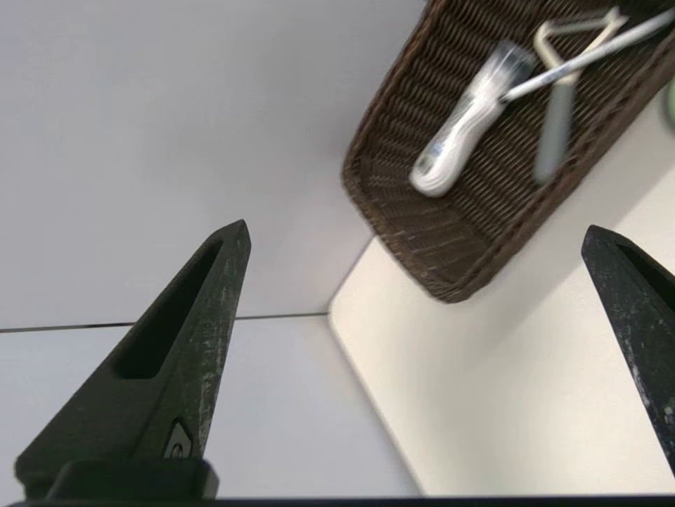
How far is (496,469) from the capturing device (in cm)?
41.7

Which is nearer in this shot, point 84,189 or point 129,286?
point 84,189

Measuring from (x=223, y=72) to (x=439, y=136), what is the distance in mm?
198

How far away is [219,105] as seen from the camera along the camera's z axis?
1.208 ft

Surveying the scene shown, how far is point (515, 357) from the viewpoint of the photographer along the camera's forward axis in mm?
410

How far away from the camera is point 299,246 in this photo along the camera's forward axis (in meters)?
0.524

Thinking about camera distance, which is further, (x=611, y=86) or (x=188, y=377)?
(x=611, y=86)

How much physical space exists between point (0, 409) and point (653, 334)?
467mm

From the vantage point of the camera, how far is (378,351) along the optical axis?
557 millimetres

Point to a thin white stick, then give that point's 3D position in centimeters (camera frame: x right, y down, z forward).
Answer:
(591,53), at (20.2, -15.9, 34.1)

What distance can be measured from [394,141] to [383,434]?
34.0cm

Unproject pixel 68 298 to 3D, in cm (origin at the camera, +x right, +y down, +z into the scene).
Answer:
(-24.0, 4.0, 42.9)

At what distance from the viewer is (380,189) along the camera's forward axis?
444 mm

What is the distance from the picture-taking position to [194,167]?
0.396 metres

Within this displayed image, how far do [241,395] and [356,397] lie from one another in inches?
5.83

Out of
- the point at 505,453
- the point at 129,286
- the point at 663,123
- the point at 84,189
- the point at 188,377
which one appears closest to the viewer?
the point at 188,377

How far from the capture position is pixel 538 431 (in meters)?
0.387

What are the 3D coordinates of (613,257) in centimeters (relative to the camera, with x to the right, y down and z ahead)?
(6.6, 0.1, 10.3)
